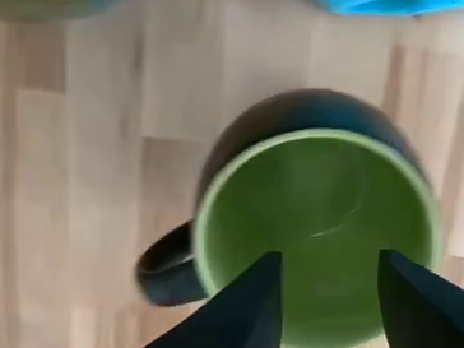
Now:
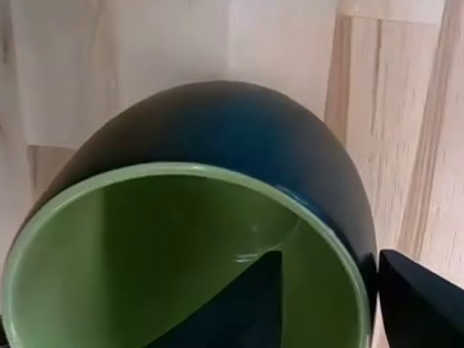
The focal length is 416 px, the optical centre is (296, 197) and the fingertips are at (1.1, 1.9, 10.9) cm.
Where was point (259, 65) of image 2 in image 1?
[332, 79]
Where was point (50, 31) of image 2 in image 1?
[174, 50]
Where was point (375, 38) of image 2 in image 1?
[422, 63]
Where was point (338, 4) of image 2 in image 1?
[394, 37]
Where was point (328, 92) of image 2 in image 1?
[384, 102]
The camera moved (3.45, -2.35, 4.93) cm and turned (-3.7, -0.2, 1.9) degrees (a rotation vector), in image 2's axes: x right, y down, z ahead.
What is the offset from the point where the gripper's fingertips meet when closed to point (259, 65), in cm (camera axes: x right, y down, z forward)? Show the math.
In image 1: (332, 79)
Lens distortion: small
Corrected for the turn = (332, 79) rotated by (3.7, 0.2, -1.9) degrees = (330, 48)
Parallax in x = 330 - 259 = 71 px
Pixels from centre = 330 - 296 = 34 px
Depth = (focal length * move right - pixels from centre * move ahead) / parallax = (416 * 3.45 - 34 * 4.93) / 71 = (1435.2 - 167.62) / 71 = 1267.58 / 71 = 17.9 cm
Right of the camera = (x - centre x) * depth / focal length = (259 - 296) * 17.9 / 416 = -1.6 cm
Down from the camera = (y - centre y) * depth / focal length = (65 - 197) * 17.9 / 416 = -5.7 cm
From the fingertips = (right, down, depth) - fingertips = (-1.6, -5.7, 17.9) - (1.1, 1.9, 10.9) = (-2.7, -7.6, 7.0) cm
Between the fingers? no
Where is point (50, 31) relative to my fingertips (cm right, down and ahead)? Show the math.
In image 1: (174, 50)
Lens distortion: small
Corrected for the turn = (174, 50) rotated by (3.7, 0.2, -1.9) degrees = (167, 23)
Parallax in x = 167 - 50 = 117 px
Pixels from centre = 167 - 296 = -129 px
Depth = (focal length * move right - pixels from centre * move ahead) / parallax = (416 * 3.45 - (-129) * 4.93) / 117 = (1435.2 - (-635.97)) / 117 = 2071.17 / 117 = 17.7 cm
Right of the camera ≈ -10.6 cm
Down from the camera ≈ -7.2 cm
From the fingertips = (right, down, depth) - fingertips = (-10.6, -7.2, 17.7) - (1.1, 1.9, 10.9) = (-11.7, -9.1, 6.8) cm
Between the fingers? no
